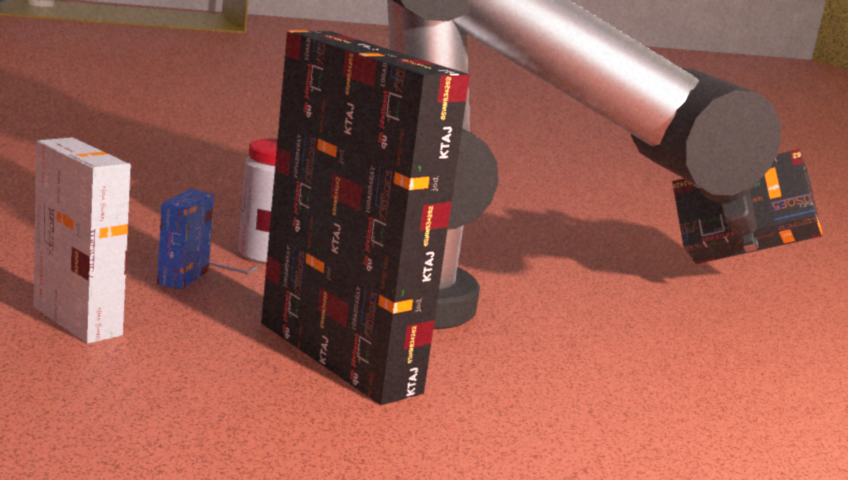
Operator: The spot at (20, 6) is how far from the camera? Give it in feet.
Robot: 9.2 ft.
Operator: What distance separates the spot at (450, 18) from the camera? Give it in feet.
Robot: 3.3 ft.
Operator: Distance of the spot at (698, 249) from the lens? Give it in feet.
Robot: 4.1 ft.
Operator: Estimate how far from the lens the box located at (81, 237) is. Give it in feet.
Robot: 3.1 ft.
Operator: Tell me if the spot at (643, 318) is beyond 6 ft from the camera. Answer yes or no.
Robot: No.
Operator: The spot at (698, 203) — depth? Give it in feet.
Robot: 4.1 ft.
